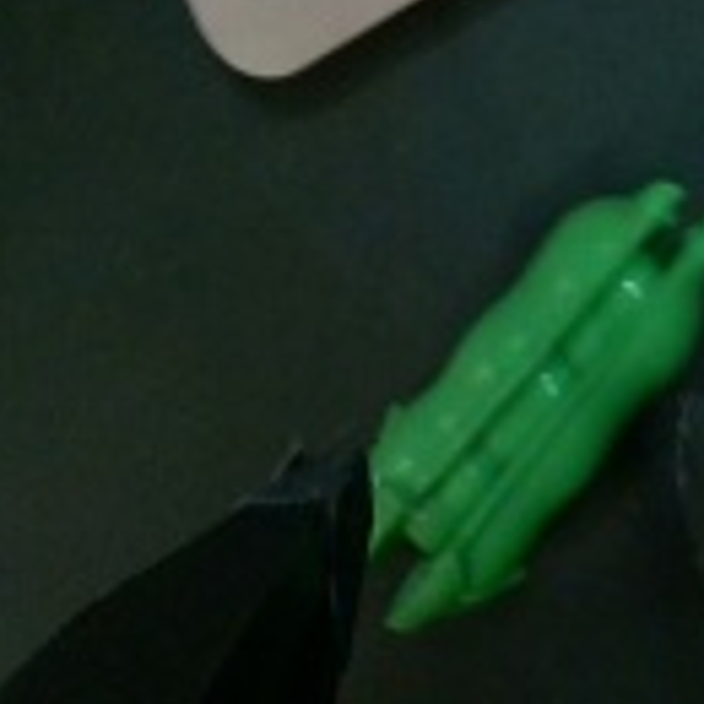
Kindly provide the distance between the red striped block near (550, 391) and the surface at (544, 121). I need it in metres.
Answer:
Not found
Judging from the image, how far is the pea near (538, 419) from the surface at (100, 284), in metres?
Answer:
Approx. 0.113 m
